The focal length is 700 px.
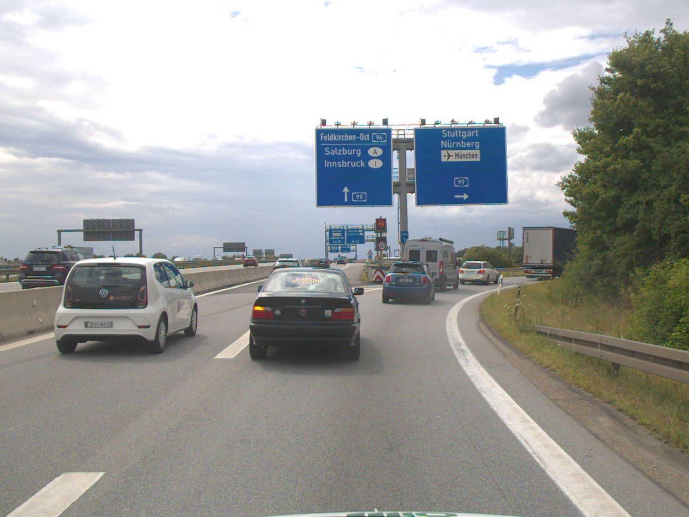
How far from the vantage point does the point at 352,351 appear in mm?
10215

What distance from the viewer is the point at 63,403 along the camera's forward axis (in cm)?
734

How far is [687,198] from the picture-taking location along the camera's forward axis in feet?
57.7

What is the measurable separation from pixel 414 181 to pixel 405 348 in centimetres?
4059

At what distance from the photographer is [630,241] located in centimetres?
2100

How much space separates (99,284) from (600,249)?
19.1 m

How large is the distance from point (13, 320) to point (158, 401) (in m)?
7.25

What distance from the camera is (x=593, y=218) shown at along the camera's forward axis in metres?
24.1

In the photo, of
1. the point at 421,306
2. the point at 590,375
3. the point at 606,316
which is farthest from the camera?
the point at 421,306

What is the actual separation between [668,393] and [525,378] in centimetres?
198

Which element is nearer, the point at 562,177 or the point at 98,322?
the point at 98,322

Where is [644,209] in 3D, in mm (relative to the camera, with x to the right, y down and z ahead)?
(9478, -1483, 21663)

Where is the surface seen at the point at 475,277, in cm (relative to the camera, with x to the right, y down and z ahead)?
(838, 117, 4434)

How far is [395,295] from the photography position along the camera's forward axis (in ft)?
79.0

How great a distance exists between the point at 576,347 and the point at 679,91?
15.7 metres

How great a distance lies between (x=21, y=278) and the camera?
26.6 m

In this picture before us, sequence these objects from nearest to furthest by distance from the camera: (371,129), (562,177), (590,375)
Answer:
(590,375), (562,177), (371,129)

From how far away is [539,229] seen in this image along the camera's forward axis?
178 feet

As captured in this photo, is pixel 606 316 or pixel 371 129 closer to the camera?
pixel 606 316

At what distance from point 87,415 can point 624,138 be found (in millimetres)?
19834

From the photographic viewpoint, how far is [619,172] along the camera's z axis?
21.9 m

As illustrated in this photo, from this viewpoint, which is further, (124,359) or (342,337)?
(124,359)

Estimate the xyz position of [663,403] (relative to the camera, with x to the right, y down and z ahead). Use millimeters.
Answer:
(3272, 1420, 7052)
